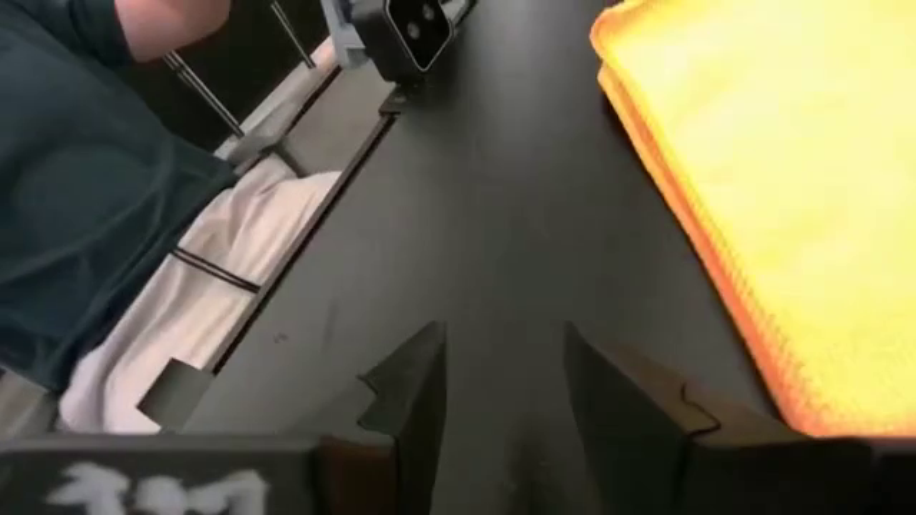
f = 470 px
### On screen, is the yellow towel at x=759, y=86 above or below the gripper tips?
Above

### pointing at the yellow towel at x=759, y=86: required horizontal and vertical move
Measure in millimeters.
right: 98, up: 56

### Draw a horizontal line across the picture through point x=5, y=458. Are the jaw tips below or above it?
Above

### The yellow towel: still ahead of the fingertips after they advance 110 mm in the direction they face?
Nope

